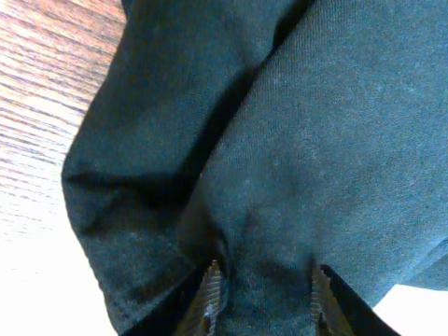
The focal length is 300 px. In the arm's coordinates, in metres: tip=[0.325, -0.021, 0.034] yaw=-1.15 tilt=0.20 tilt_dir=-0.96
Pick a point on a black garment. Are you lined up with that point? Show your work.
Black garment: pixel (340, 140)
Spot straight below the gripper: (262, 265)
Gap right in the image ≈ 0.025 m
Gap up in the image ≈ 0.039 m
Image right, in the arm's axes = (cos(yaw), sin(yaw)) = (cos(-1.15), sin(-1.15)) = (0.408, -0.913)
Image up, in the arm's axes = (-sin(yaw), cos(yaw)) = (0.913, 0.408)
Move = gap right × image right + gap up × image up = 0.025 × (0.408, -0.913) + 0.039 × (0.913, 0.408) = (0.046, -0.007) m
Target = tip + move = (0.325, -0.021) + (0.046, -0.007) = (0.371, -0.028) m
Distance to move = √(0.046² + (-0.007)²) = 0.047 m
Lined up (within 0.02 m)? 0.047 ≥ 0.02, so no
